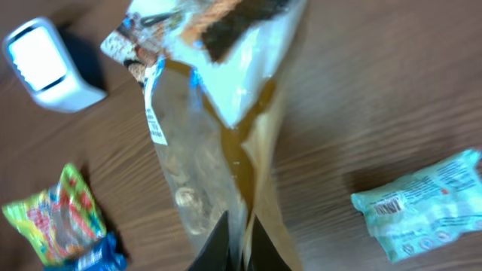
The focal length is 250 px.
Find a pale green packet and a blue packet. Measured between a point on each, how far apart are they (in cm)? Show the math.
Pale green packet: at (422, 209), depth ≈ 23.9 cm
Blue packet: at (101, 260), depth ≈ 37.5 cm
Gap in the image plane ≈ 41.3 cm
Depth gap = 37.5 − 23.9 = 13.6 cm
Distance = √(gap in the image plane² + depth gap²) = √(41.3² + 13.6²) = 43.5 cm
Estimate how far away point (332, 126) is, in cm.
29.8
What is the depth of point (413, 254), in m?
0.249
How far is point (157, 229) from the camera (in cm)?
38.2
